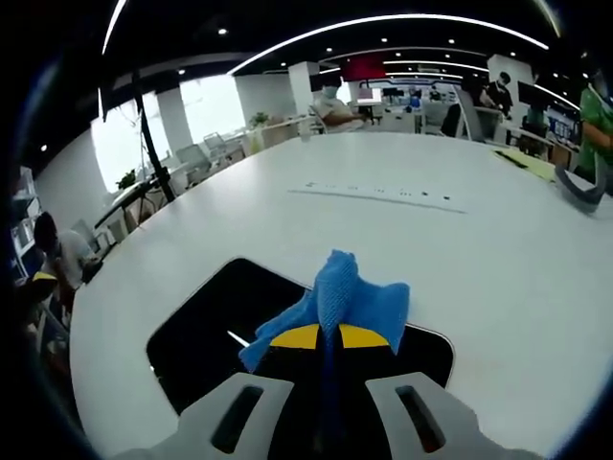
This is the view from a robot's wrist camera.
**how far away is the cleaning cloth at 345,297 from the surface at 293,234
Measure in metres. Tell me briefly.**
Roughly 0.14 m.

**how far away is the surface at 177,146 from the surface at 364,174
Measure in metres. Tell me briefly.**
Roughly 4.62 m.

**how far away is the surface at 228,157 from the surface at 168,122
Measure in metres. Tell me briefly.**
Roughly 1.86 m.

**how far away is the surface at 317,264 from the surface at 378,103
Measure in metres. Tell me briefly.**
Roughly 2.81 m.

